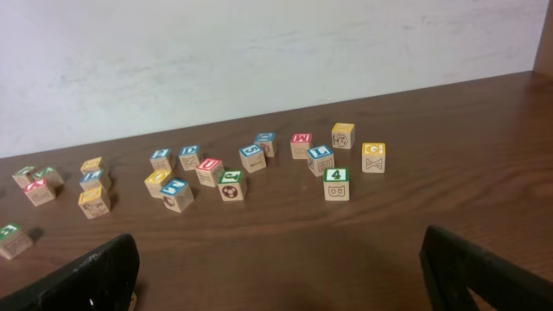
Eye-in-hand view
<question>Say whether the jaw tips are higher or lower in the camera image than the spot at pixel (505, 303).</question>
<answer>The jaw tips are higher in the camera image.</answer>
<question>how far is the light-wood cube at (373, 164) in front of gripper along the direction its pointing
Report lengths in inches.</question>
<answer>Approximately 10.6 in.</answer>
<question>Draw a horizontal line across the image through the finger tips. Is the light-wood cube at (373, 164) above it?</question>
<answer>Yes.</answer>
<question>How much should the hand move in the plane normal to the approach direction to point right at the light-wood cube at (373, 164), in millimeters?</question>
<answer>It's 134 mm right and 99 mm down.</answer>
